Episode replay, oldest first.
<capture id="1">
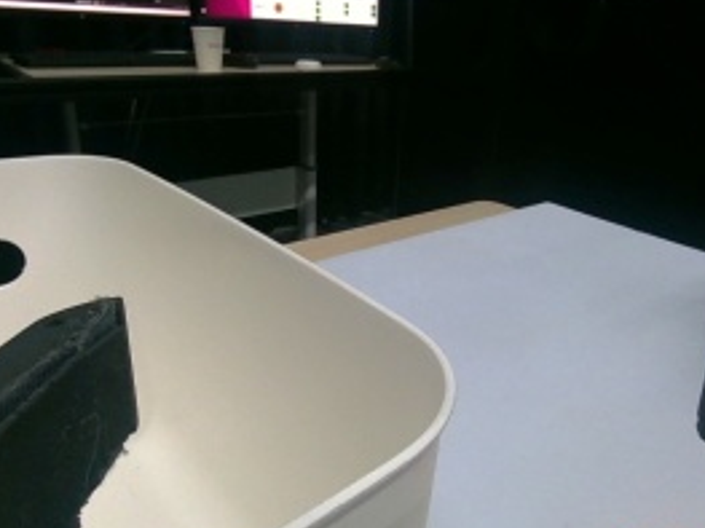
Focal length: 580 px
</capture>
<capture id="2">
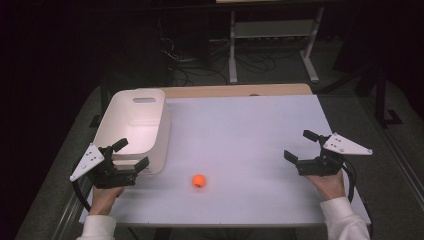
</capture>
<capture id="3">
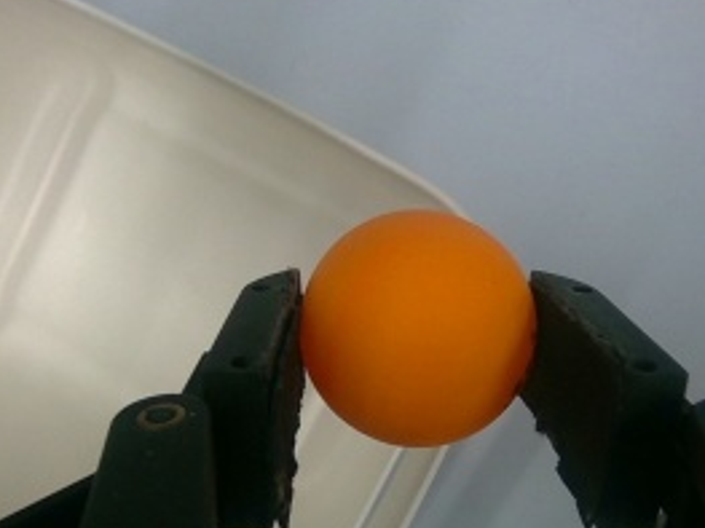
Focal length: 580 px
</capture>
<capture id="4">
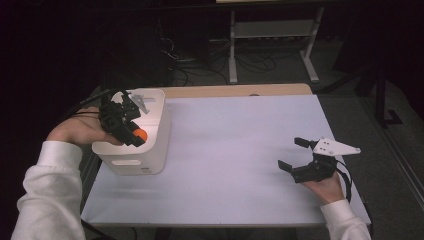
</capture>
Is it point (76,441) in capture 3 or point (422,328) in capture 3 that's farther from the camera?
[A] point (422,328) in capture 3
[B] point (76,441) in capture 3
[B] point (76,441) in capture 3
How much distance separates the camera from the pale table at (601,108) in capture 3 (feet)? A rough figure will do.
1 ft.
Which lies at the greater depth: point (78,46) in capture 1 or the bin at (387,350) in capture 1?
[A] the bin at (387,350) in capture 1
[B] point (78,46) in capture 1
[B] point (78,46) in capture 1
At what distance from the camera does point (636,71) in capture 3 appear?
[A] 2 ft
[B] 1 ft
[B] 1 ft
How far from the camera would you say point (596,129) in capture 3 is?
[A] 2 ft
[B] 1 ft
[B] 1 ft
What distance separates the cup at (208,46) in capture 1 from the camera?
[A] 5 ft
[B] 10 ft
[A] 5 ft
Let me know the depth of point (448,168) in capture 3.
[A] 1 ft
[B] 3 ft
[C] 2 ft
[A] 1 ft
